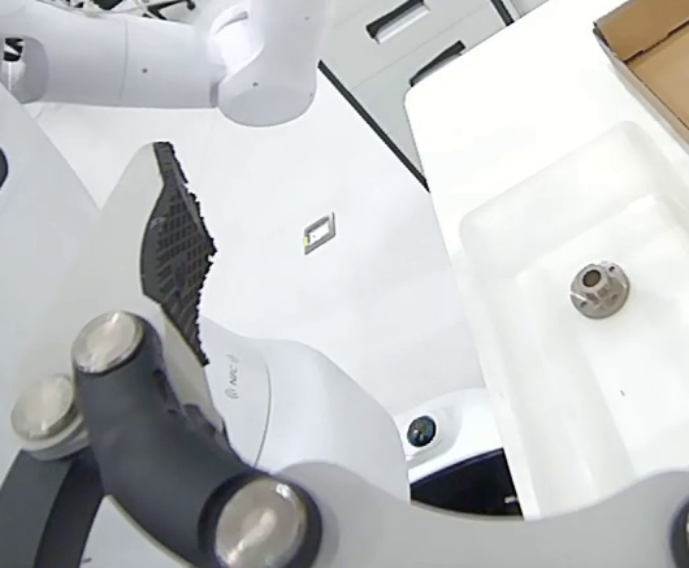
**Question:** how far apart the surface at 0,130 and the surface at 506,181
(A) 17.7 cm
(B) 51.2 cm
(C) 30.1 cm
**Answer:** B

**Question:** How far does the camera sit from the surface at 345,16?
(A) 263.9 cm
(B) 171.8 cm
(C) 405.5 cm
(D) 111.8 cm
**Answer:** D

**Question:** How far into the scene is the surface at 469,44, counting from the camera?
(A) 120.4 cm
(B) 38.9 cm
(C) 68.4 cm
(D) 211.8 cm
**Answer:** A

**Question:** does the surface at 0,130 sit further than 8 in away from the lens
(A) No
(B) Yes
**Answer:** B

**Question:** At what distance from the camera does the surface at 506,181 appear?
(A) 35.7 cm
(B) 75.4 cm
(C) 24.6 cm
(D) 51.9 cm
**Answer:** B

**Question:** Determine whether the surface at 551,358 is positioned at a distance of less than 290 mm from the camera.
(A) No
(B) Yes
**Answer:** A

